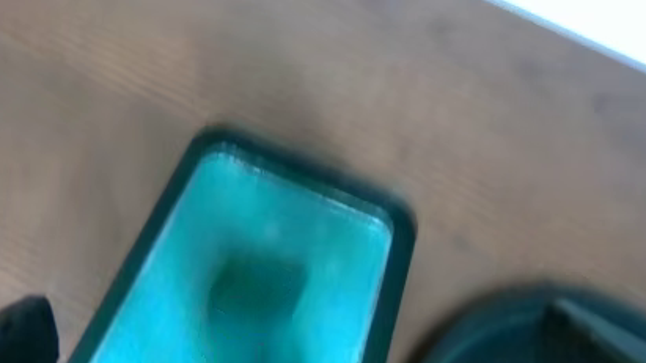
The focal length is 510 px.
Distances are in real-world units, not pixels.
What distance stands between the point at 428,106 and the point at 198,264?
0.908 feet

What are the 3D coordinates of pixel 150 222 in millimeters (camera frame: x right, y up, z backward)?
(-130, -30, -378)

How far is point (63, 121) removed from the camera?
0.40 metres

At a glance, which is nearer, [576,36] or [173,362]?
[173,362]

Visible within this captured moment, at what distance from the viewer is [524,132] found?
53.4cm

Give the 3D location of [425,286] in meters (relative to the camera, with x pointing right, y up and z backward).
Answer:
(0.082, -0.085, -0.427)

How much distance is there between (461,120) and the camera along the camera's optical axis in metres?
0.52

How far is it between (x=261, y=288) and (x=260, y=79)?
0.20 meters

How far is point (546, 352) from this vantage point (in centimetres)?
9.7

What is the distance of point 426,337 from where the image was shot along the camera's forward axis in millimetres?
408

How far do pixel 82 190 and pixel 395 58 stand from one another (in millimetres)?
329

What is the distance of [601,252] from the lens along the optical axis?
492 mm

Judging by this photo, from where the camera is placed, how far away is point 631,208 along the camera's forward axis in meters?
0.53

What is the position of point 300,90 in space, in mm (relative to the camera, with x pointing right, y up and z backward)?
(-22, 87, -481)

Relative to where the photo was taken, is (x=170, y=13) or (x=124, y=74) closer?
(x=124, y=74)

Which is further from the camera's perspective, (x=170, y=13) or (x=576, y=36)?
(x=576, y=36)

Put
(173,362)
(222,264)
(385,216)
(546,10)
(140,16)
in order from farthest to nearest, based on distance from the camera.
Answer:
(546,10)
(140,16)
(385,216)
(222,264)
(173,362)

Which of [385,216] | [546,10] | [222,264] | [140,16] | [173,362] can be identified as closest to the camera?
[173,362]

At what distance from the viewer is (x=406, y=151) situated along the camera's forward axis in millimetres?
482

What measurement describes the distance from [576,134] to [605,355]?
0.53 metres

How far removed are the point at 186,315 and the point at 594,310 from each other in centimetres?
33.5

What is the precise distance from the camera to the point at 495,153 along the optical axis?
20.13 inches

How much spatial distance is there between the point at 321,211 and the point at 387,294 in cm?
8.3
